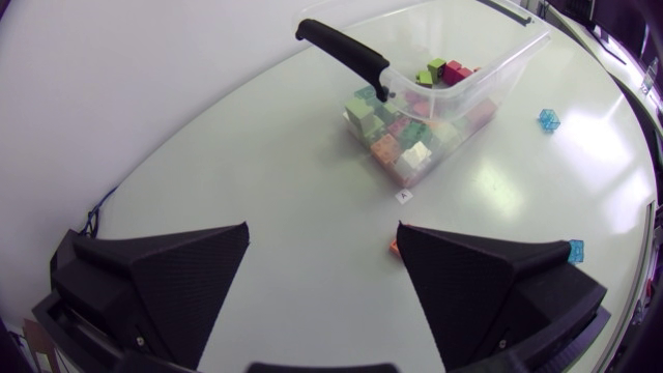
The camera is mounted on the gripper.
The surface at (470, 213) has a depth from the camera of 0.241m.
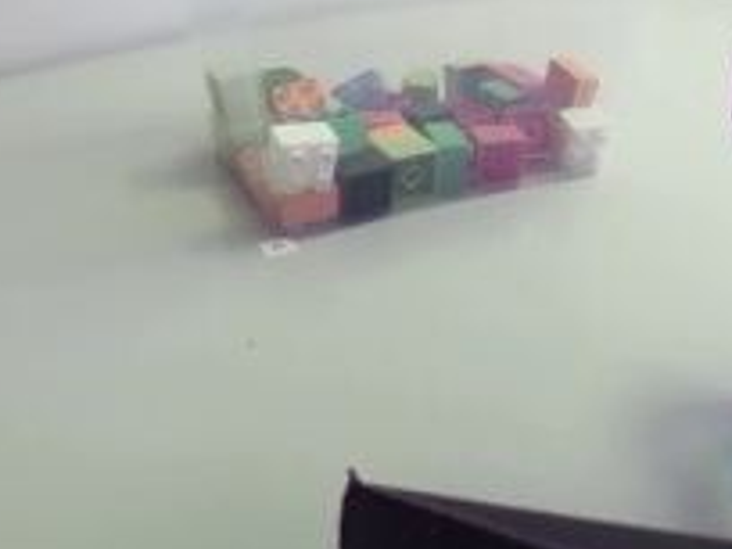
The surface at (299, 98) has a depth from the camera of 0.404m.
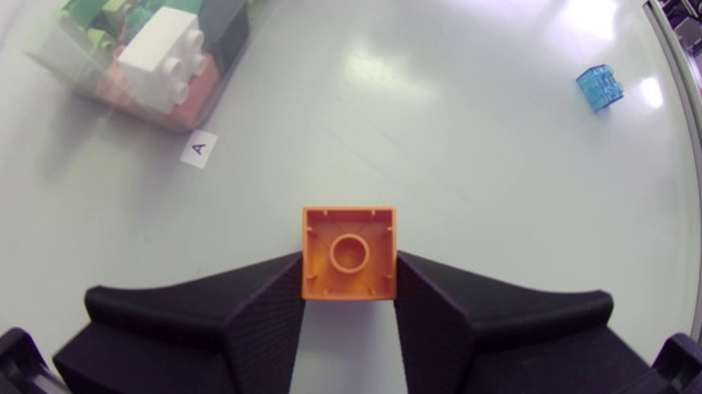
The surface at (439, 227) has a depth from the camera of 0.140m.
